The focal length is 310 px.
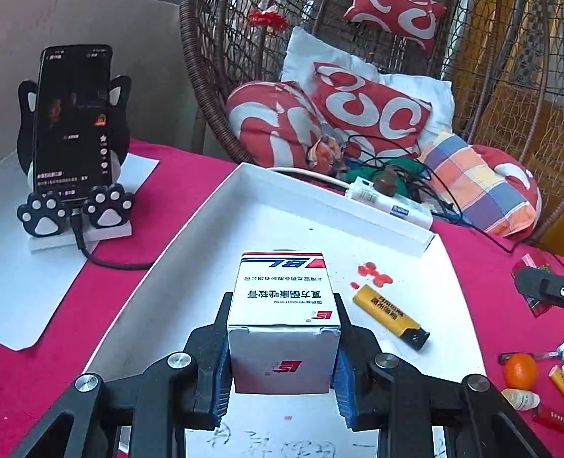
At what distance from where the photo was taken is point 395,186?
1.368ft

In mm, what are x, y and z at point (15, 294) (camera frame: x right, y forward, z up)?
(-200, 168, -50)

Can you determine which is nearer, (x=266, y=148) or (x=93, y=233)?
(x=93, y=233)

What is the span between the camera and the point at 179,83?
0.854m

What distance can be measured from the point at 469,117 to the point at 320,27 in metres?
0.563

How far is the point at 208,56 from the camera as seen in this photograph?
0.496 m

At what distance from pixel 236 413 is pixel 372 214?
0.868 feet

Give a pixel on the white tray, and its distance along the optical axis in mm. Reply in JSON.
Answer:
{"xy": [203, 221], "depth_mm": 267}

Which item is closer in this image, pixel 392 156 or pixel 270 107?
pixel 270 107

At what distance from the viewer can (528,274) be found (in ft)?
0.504

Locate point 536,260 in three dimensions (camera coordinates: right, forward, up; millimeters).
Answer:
(509, 470, -64)

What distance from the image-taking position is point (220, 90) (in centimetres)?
54.4

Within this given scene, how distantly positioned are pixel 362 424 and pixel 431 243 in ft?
1.078

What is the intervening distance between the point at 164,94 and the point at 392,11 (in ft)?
2.372

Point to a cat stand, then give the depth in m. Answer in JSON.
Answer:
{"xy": [25, 129], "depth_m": 0.207}

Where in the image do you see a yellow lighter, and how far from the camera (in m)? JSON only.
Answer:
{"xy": [391, 316], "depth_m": 0.252}

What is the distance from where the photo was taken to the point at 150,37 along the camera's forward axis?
0.574 metres

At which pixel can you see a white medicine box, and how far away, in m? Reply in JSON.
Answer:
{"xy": [282, 328], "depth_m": 0.084}

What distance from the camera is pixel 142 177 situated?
33.7cm

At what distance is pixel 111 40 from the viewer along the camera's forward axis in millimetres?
434
